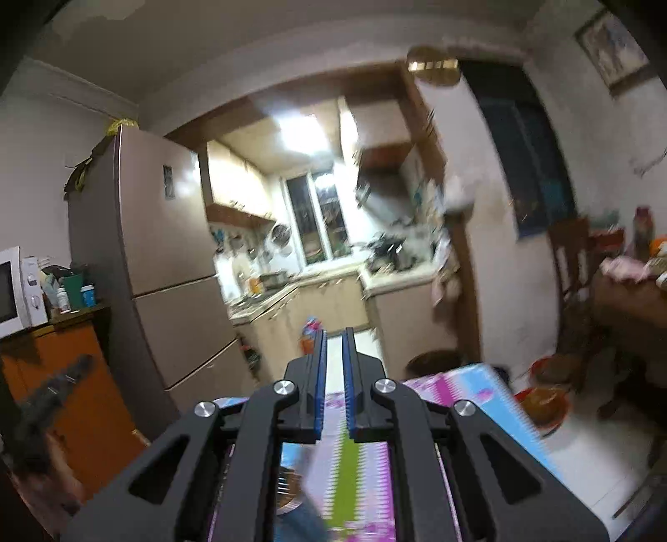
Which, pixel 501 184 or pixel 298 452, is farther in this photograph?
pixel 501 184

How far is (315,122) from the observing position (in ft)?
7.263

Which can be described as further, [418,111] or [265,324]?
[265,324]

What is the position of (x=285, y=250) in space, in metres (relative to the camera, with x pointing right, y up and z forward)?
(-0.684, 0.348, 3.488)

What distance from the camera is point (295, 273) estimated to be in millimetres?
3500

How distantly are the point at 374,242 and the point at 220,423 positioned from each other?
93.78 inches

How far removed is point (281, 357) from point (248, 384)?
0.747 metres

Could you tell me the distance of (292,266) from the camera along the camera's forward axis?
3.501m

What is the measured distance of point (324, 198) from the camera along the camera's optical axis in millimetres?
3519

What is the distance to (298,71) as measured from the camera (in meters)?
1.175

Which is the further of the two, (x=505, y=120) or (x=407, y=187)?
(x=407, y=187)

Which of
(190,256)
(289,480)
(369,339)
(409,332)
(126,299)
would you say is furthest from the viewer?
(369,339)

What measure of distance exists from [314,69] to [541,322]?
7.043ft

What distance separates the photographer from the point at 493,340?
1288mm

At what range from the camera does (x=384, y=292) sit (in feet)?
5.193

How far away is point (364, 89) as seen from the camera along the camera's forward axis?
4.481 feet

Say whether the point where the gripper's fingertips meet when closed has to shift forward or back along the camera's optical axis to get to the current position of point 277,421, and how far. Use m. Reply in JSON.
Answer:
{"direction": "back", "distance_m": 0.062}

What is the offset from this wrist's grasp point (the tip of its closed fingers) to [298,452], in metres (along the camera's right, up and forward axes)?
(-0.074, -0.310, 0.283)

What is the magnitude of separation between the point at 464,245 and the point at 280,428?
1398 mm

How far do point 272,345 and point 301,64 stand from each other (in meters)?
1.990

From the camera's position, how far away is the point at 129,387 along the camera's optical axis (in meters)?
0.752

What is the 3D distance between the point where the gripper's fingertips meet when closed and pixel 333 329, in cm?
309.5

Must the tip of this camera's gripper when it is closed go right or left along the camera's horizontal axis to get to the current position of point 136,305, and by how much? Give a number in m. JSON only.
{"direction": "left", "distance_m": 0.691}

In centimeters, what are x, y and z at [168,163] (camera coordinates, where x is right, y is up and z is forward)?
(-77.4, 52.2, 91.4)

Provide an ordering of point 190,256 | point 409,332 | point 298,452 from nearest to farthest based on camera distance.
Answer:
point 298,452 → point 190,256 → point 409,332

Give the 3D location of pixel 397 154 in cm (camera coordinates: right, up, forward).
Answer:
(46.9, 91.3, 173.9)

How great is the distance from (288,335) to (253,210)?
4.468ft
